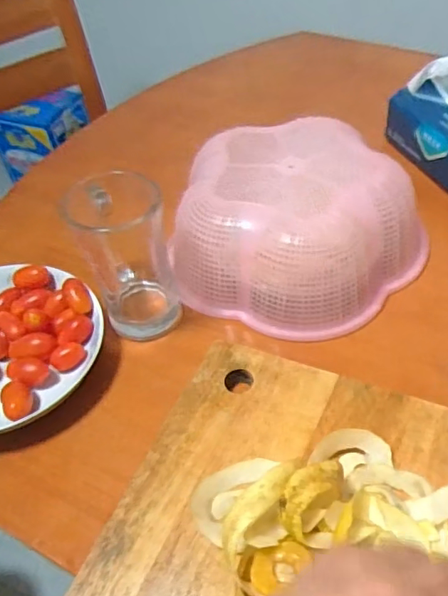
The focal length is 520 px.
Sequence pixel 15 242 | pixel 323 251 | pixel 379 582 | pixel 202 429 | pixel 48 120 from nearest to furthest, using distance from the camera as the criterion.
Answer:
pixel 379 582, pixel 202 429, pixel 323 251, pixel 15 242, pixel 48 120

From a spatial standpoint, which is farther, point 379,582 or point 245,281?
point 245,281

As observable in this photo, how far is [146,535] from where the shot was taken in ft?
1.122

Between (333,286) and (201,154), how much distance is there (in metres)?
0.196

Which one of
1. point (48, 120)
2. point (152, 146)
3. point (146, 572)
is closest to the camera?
point (146, 572)

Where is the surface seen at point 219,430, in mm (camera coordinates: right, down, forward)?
(-3, 105, 397)

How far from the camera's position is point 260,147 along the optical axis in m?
0.533

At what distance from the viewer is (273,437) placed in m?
0.392

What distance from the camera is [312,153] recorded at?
20.56 inches

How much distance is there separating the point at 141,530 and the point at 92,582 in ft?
0.147

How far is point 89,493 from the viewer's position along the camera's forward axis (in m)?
0.391

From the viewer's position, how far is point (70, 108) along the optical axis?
1.776 m

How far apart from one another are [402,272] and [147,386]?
27.0cm

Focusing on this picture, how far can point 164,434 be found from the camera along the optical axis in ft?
1.298

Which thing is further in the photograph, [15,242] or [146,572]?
[15,242]

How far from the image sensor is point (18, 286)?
513 mm

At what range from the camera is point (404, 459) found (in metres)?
0.367

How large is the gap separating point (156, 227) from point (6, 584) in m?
1.008

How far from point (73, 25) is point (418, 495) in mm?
1192

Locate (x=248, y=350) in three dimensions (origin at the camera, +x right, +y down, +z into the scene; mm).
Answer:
(21, 47, 450)

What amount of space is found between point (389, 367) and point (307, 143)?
0.763 ft

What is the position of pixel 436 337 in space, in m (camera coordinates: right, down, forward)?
(0.191, 0.036, 0.462)

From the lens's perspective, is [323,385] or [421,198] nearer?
[323,385]
